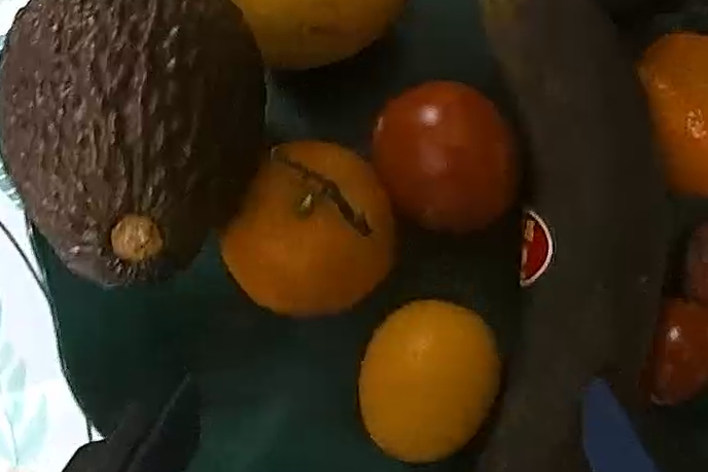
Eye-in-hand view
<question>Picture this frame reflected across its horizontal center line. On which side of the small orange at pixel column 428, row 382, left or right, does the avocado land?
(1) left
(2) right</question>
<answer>(1) left</answer>
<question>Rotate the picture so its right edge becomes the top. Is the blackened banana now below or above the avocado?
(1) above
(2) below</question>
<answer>(1) above</answer>
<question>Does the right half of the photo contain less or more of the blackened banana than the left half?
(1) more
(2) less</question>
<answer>(1) more</answer>
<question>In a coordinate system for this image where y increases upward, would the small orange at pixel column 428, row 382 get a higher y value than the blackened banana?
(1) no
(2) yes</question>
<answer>(1) no</answer>
